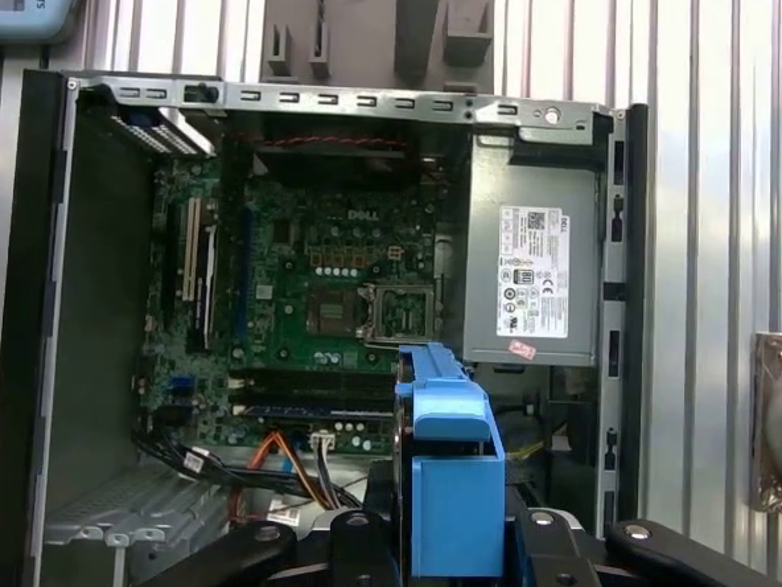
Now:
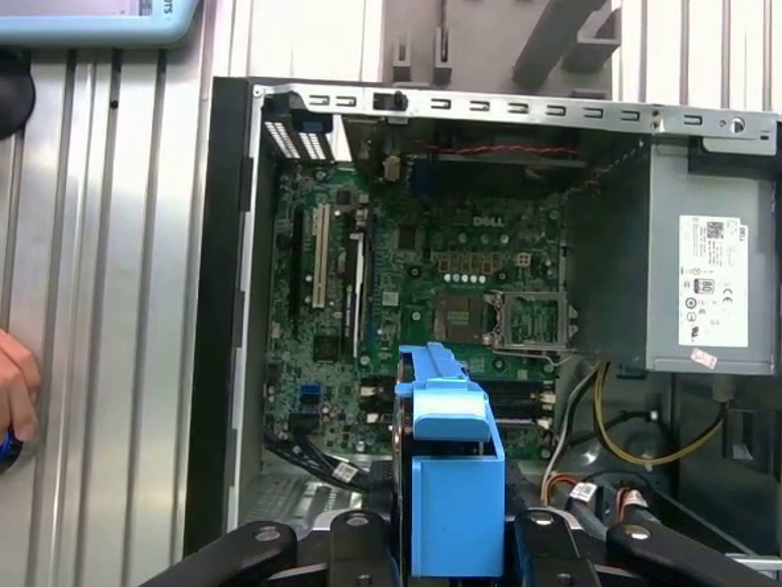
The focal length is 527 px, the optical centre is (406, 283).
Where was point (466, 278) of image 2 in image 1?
[338, 271]
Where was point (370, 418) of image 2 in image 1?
[236, 410]
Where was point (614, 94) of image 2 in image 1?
[496, 88]
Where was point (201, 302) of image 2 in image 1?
[9, 291]
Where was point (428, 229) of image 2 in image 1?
[303, 223]
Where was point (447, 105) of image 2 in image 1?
[256, 96]
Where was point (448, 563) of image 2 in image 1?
moved
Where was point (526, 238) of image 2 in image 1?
[401, 232]
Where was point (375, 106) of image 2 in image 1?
[186, 98]
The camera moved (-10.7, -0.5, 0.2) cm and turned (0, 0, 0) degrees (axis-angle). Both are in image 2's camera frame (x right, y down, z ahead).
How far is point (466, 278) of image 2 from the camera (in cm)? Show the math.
Match in image 1: (338, 271)
Lens distortion: small
Corrected for the turn = (338, 271) rotated by (0, 0, 0) degrees = (338, 271)
Parallax in x = 338 - 466 = -128 px
Pixels from centre = 338 - 406 = -68 px
Depth = (focal length * move right - pixels from centre * move ahead) / parallax = (527 * (-10.7) - (-68) * 0.2) / (-128) = (-5638.9 - (-13.6)) / (-128) = -5625.3 / (-128) = 43.9 cm
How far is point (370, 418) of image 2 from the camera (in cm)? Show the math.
Match in image 1: (236, 410)
Lens distortion: small
Corrected for the turn = (236, 410) rotated by (0, 0, 0) degrees = (236, 410)
Parallax in x = 236 - 370 = -134 px
Pixels from centre = 236 - 406 = -170 px
Depth = (focal length * move right - pixels from centre * move ahead) / parallax = (527 * (-10.7) - (-170) * 0.2) / (-134) = (-5638.9 - (-34)) / (-134) = -5604.9 / (-134) = 41.8 cm
